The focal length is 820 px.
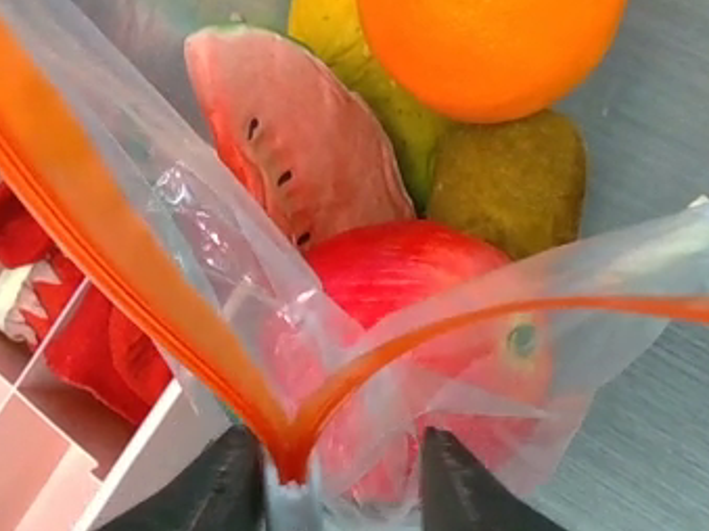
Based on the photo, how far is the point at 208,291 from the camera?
0.132 metres

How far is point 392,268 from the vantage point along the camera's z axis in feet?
0.687

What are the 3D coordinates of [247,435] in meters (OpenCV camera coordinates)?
(-0.018, 0.028, 0.134)

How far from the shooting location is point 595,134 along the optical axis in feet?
1.101

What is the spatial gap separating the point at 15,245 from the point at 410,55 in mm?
178

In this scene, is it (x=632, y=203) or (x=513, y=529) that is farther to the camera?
(x=632, y=203)

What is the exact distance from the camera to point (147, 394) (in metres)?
0.294

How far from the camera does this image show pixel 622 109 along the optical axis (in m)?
0.335

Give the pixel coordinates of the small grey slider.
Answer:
(293, 509)

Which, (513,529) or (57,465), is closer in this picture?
(513,529)

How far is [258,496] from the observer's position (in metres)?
0.133

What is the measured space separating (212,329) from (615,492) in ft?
0.762

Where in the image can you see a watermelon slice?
[279, 122]

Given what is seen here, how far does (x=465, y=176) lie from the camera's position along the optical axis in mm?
260

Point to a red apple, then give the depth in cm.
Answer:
(404, 279), 20.8 cm

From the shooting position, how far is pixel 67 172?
0.384 ft

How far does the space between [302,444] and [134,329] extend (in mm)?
165

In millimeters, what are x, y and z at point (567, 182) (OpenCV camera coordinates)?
(68, -26, 265)

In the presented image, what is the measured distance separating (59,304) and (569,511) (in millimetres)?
214

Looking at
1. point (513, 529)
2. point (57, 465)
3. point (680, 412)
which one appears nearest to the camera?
point (513, 529)
